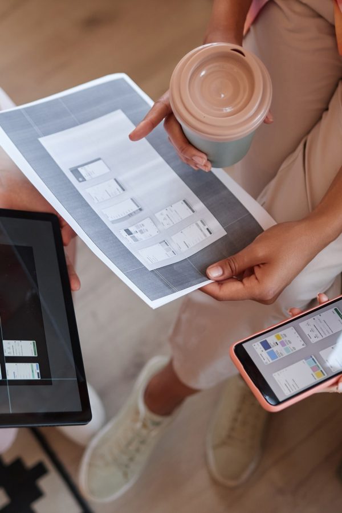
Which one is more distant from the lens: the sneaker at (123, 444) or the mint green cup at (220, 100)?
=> the sneaker
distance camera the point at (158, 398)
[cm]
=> 112.9 centimetres
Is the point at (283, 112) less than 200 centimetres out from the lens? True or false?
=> true
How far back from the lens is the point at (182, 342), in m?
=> 1.025 metres
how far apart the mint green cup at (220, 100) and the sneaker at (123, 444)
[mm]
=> 554 millimetres
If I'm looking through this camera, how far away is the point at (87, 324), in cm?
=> 126.1 centimetres
